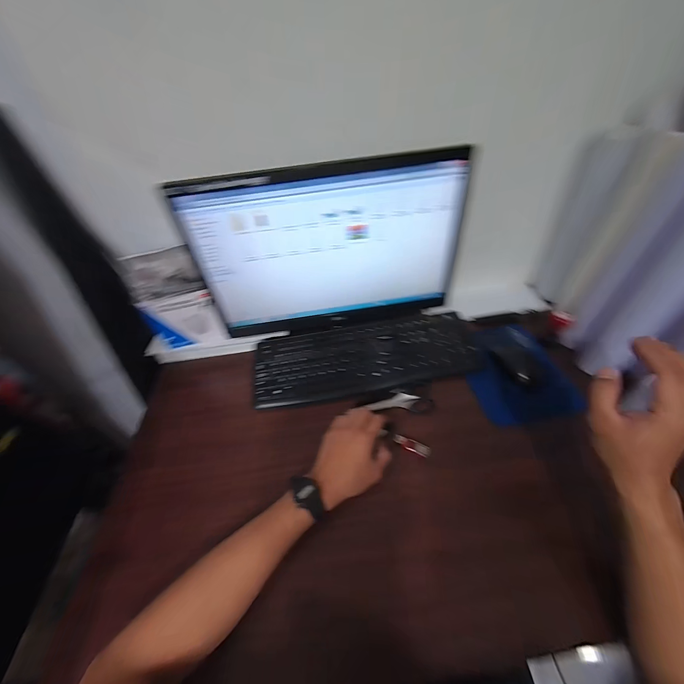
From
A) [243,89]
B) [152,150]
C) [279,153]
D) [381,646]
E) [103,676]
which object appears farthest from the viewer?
[279,153]

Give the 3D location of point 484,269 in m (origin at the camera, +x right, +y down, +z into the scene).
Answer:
(0.365, -0.186, 0.745)

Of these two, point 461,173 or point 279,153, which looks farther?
point 279,153

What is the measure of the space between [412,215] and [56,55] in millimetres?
561

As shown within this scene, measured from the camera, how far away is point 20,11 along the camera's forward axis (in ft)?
1.231

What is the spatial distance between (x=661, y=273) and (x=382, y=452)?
0.489 metres

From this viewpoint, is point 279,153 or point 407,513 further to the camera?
point 279,153

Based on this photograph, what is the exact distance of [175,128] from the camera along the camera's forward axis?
1.880ft

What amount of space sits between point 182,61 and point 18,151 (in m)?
0.350

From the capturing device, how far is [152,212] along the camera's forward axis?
57.1 cm

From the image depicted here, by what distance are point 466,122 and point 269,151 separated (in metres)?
0.486

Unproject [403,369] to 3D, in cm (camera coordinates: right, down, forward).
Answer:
(11.7, 5.2, 55.4)

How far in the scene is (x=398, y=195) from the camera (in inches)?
17.30

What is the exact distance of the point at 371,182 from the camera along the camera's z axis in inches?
16.68

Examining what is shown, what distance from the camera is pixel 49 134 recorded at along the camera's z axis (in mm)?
436

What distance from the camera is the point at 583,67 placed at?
515mm

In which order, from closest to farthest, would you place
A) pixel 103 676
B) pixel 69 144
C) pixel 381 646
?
pixel 103 676 → pixel 381 646 → pixel 69 144

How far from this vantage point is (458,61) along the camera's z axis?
0.651 m

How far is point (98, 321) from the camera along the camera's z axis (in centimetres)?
56.0

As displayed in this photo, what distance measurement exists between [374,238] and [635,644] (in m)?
0.566

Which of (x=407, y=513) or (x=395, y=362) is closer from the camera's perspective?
(x=407, y=513)

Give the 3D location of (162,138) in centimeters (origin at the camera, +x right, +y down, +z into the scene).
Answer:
(-34.6, -39.1, 55.8)

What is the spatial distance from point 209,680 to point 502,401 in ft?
1.762
